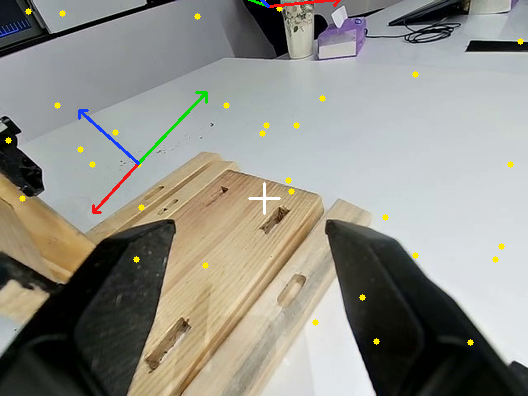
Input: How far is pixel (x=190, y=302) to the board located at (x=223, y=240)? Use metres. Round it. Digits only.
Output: 0.06
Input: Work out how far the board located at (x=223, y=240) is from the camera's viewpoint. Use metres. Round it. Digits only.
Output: 0.21
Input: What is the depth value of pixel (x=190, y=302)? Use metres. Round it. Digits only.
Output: 0.18
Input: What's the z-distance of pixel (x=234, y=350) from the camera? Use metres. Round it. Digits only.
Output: 0.15
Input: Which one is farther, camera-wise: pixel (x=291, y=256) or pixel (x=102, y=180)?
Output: pixel (x=102, y=180)
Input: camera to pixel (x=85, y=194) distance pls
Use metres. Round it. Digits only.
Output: 0.40
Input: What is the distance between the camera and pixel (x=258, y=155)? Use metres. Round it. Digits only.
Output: 0.37
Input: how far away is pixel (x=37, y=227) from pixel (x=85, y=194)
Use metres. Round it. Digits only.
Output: 0.28
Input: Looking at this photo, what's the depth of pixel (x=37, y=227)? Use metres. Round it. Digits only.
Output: 0.16
